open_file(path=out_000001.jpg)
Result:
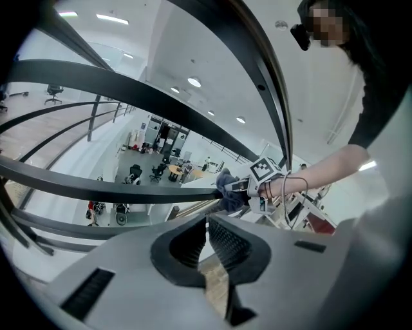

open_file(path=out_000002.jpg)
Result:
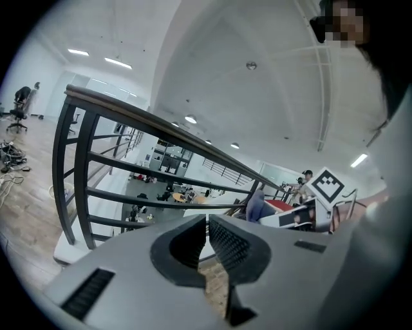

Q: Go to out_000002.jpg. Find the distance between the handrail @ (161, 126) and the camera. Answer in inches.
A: Looks like 16.0 inches.
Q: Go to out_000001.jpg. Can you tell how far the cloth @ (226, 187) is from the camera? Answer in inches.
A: Close to 14.0 inches.
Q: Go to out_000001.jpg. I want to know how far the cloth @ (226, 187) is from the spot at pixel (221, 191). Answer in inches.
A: roughly 1.1 inches
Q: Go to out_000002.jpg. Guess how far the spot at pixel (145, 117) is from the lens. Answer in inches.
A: Somewhere near 13.9 inches.
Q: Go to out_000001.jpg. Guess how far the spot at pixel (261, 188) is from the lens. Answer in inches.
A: Depth: 10.7 inches.
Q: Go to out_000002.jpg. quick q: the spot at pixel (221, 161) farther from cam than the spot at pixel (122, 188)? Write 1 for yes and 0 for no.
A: 0
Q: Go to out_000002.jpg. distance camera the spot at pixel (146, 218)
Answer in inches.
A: About 124.8 inches from the camera.
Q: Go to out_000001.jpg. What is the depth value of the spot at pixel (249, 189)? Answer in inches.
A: I'd say 11.1 inches.
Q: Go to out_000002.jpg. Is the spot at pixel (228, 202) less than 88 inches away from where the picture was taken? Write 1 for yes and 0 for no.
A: 0
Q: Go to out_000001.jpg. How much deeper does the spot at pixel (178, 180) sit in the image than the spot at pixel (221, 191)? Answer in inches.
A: 241.3 inches.
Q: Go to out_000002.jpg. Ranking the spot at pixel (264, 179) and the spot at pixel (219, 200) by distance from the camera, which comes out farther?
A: The spot at pixel (219, 200) sits farther back.
